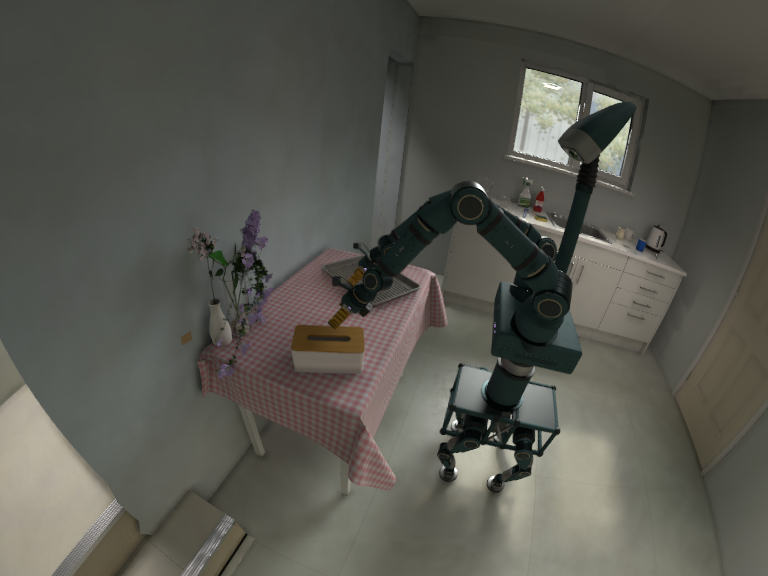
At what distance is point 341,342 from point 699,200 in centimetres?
334.1

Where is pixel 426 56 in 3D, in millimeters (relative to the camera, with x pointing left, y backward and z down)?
(-381, -2371, -2076)

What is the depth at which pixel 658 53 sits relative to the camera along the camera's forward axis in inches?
52.53

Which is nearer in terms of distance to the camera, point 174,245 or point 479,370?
point 174,245

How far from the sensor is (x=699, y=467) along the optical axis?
123.3cm

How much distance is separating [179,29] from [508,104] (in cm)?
260.7

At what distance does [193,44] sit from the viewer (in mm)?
603

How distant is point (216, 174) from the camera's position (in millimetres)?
892

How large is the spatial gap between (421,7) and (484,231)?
8.210ft

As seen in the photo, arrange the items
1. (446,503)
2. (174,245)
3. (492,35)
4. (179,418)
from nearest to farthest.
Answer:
(174,245) < (179,418) < (446,503) < (492,35)

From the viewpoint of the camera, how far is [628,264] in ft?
6.836

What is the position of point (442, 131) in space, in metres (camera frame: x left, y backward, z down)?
(-0.530, -2.667, -1.418)

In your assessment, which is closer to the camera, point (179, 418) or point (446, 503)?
point (179, 418)

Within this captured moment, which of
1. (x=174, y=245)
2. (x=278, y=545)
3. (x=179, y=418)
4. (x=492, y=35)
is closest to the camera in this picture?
(x=174, y=245)

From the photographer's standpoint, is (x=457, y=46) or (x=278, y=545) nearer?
(x=278, y=545)

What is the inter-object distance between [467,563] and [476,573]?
6.5 cm

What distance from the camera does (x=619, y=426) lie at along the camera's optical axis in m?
1.662

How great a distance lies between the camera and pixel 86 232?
514mm

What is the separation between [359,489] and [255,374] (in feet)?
2.737

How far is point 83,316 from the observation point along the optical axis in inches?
21.36

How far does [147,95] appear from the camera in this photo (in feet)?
1.807

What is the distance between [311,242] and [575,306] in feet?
7.115

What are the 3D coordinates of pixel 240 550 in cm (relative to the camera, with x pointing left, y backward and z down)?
(60.4, -95.0, 110.4)
